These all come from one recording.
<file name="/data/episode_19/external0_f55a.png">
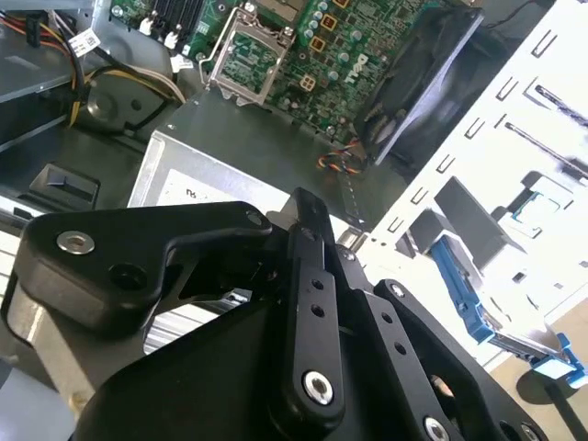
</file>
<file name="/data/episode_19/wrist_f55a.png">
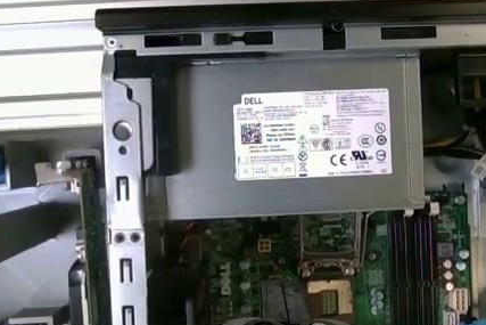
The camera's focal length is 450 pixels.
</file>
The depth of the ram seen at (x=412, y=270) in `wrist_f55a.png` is 36 centimeters.
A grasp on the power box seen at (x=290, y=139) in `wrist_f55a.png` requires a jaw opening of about 8 centimeters.
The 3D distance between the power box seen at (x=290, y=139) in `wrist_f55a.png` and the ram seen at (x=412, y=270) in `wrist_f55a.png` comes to 21 centimeters.
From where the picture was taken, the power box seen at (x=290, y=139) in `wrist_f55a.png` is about 22 centimeters away.
